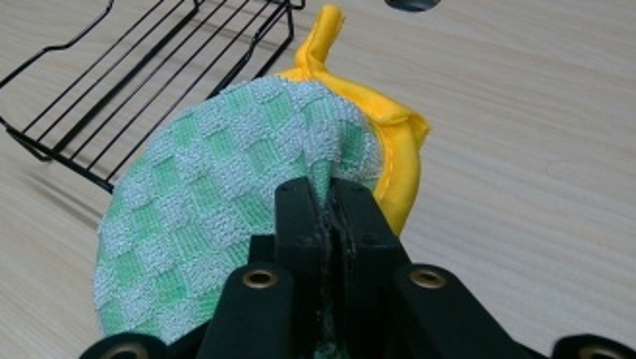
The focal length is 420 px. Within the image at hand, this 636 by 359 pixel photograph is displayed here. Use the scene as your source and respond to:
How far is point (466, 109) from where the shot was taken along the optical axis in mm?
300

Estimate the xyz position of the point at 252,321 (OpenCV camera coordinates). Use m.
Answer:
(-0.010, 0.021, 0.061)

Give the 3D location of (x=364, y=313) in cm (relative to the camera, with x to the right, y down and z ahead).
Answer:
(0.8, 2.5, 7.8)

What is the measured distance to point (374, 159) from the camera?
13.6 centimetres

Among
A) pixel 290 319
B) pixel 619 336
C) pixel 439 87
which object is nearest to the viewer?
pixel 290 319

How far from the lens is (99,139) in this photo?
0.314m

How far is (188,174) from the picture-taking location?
138 mm

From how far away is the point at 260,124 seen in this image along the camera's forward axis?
0.446 ft

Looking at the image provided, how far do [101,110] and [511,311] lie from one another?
0.322 meters

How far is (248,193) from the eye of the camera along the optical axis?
0.124 m

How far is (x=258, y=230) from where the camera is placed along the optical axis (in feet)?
0.382

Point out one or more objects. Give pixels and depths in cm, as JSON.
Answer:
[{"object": "green cloth", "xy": [223, 195], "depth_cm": 12.7}, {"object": "rack", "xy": [153, 55], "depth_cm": 36.0}]

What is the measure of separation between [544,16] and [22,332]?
16.90 inches

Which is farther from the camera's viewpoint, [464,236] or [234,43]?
[234,43]

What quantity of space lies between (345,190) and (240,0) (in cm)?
33.7

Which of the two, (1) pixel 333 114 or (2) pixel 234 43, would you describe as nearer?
(1) pixel 333 114

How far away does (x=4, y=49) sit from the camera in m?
0.388

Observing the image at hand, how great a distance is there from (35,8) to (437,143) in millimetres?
428
